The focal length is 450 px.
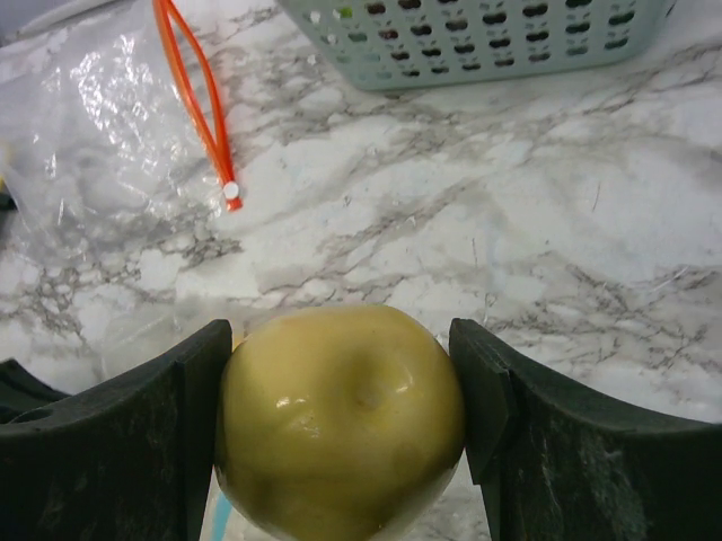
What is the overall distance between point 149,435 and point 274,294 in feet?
0.904

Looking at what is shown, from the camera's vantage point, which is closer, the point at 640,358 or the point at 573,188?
the point at 640,358

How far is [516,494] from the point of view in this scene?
0.090 metres

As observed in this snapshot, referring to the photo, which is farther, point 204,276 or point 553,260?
point 204,276

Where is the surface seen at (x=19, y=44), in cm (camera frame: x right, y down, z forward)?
(-50.3, -33.4, 64.4)

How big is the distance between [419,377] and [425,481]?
25 millimetres

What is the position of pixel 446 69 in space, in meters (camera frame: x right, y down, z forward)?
(0.059, -0.143, 0.311)

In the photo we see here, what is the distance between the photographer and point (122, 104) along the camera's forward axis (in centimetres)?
50.6

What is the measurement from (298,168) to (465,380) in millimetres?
292

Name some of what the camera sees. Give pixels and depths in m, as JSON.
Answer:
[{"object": "pale yellow toy fruit", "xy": [344, 418], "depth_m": 0.103}]

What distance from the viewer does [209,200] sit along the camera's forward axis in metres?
0.413

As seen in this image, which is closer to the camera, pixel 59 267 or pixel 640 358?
pixel 640 358

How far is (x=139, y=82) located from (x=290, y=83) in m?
0.217

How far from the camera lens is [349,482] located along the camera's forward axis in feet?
0.321

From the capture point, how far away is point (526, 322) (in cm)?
27.8

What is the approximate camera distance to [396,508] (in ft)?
0.333

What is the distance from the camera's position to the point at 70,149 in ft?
1.728

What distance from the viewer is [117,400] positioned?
8.0cm
